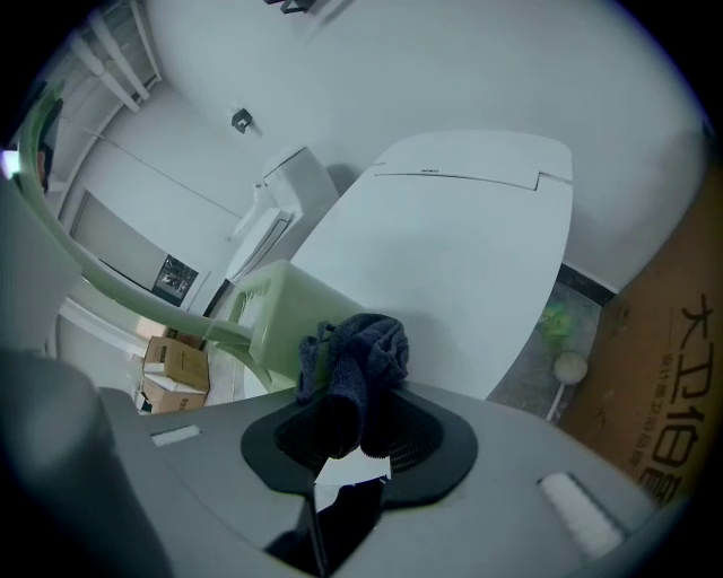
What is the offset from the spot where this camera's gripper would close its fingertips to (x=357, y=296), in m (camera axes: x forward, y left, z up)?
(0.096, -0.002, 0.050)

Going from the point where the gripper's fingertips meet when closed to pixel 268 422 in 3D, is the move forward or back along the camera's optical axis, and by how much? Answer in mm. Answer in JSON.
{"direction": "back", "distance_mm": 56}

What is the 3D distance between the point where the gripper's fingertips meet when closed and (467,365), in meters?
0.09

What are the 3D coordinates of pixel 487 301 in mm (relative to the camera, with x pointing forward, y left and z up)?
(126, -107, -7)

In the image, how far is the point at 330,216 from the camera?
1.093ft

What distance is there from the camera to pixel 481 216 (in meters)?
0.16

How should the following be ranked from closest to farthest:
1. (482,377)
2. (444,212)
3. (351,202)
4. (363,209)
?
1. (482,377)
2. (444,212)
3. (363,209)
4. (351,202)

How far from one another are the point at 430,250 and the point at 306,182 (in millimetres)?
712

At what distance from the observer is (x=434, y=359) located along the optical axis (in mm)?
130

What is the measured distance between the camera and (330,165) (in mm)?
847

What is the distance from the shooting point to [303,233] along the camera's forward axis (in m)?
0.76

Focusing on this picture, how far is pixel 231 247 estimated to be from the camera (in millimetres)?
1952

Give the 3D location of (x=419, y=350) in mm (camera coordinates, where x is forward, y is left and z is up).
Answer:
(139, -50, -49)

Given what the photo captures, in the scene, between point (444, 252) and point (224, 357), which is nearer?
point (444, 252)

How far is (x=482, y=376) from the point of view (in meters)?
0.10

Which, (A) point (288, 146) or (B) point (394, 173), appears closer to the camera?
(B) point (394, 173)

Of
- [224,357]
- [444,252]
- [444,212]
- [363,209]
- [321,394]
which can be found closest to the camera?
[321,394]

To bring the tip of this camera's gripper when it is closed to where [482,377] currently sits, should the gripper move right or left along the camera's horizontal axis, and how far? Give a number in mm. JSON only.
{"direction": "right", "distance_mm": 98}

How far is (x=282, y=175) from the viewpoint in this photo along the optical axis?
23.17 inches

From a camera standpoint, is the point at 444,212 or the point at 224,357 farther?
the point at 224,357

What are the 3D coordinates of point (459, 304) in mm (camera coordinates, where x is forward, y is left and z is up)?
(139, -86, -9)

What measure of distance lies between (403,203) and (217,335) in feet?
0.88

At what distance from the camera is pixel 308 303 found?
0.339 feet

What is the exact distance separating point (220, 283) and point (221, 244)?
1.904 feet

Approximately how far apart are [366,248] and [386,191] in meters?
0.13

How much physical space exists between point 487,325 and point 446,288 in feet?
0.16

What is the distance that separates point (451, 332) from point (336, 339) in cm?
9.7
